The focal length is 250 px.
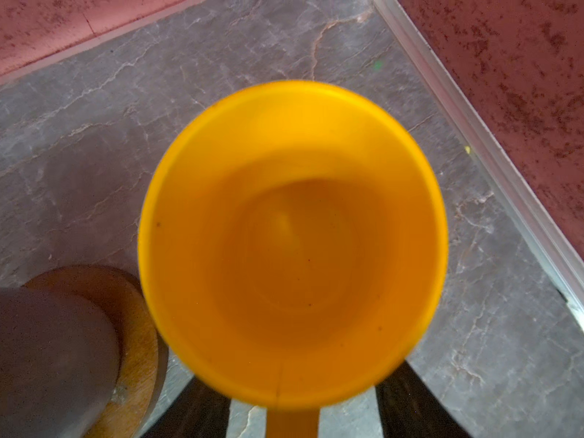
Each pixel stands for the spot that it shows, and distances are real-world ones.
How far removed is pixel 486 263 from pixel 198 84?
0.785ft

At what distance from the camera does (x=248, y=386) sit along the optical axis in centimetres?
6.0

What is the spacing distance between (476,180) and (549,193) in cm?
10.0

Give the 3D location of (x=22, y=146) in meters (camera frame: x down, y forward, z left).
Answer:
(-0.051, 0.188, 0.199)

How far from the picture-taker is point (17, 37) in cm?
20.4

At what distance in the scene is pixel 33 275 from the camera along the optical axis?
16.9cm

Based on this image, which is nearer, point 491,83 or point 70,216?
point 70,216

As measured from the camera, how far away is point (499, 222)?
0.16 m

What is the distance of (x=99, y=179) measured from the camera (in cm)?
18.0

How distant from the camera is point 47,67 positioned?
0.656 ft

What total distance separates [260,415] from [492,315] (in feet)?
0.51

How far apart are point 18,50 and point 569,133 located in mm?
444

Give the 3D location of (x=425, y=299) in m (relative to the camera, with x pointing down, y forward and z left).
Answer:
(0.019, 0.061, -0.034)

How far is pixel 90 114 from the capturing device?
7.50 inches

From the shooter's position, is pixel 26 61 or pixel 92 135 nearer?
pixel 92 135

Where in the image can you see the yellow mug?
(292, 243)

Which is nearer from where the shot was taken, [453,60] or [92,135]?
[92,135]

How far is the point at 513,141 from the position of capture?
0.21m
